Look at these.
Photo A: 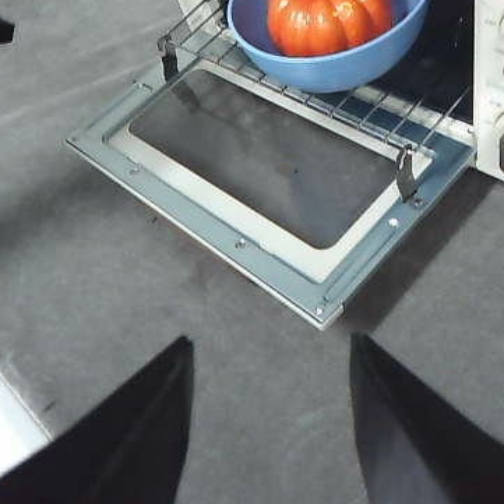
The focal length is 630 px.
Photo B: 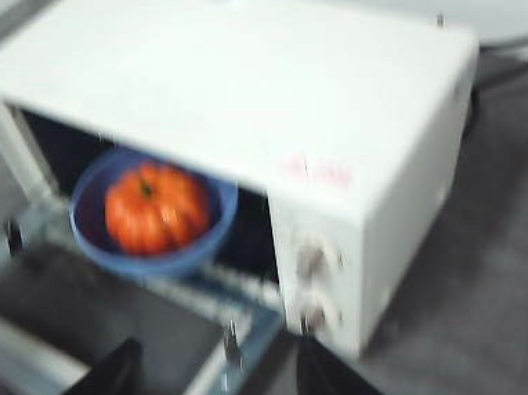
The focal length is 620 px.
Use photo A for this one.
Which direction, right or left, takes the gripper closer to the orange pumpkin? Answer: Right.
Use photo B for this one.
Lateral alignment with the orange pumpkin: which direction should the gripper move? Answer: Left.
